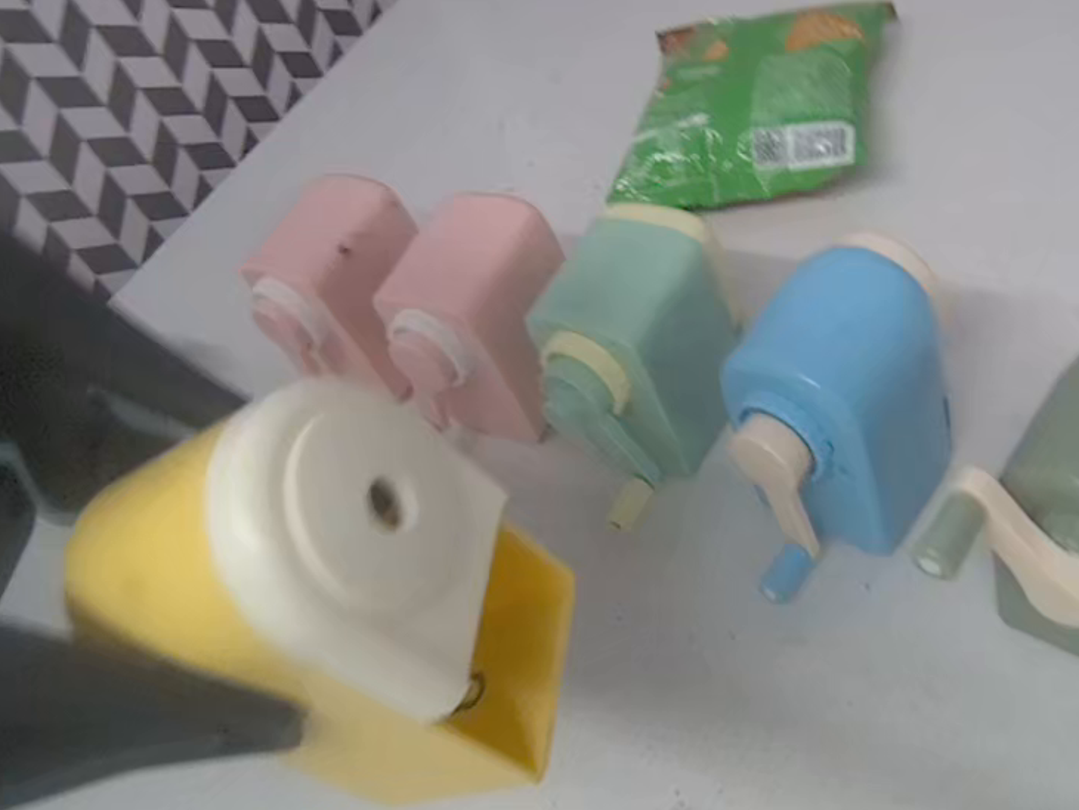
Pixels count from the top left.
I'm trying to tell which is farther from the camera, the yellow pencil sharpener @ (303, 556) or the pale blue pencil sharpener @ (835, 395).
the pale blue pencil sharpener
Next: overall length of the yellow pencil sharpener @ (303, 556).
9.1cm
